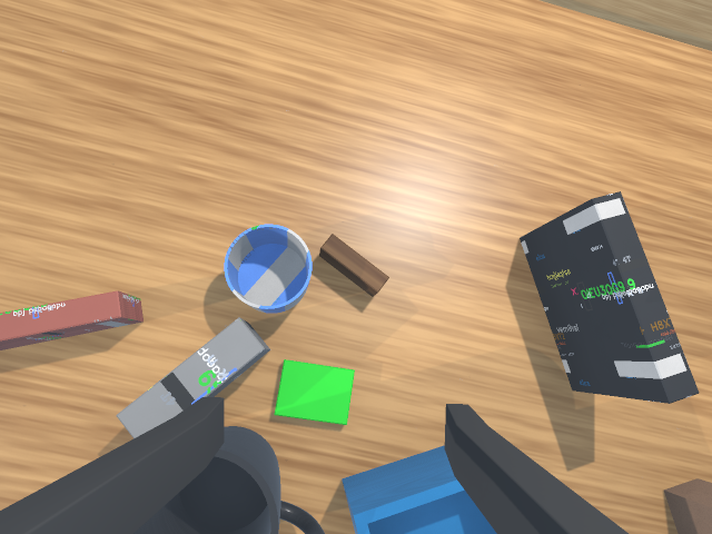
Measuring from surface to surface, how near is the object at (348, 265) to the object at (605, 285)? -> About 12.0 cm
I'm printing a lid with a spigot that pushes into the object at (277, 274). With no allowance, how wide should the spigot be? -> About 5.3 cm
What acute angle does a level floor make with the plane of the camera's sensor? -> About 13 deg
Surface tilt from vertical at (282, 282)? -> About 90 deg
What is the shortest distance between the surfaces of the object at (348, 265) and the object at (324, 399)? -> About 5.6 cm
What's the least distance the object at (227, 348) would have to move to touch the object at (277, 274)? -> About 1.0 cm
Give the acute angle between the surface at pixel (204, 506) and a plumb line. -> About 90 deg
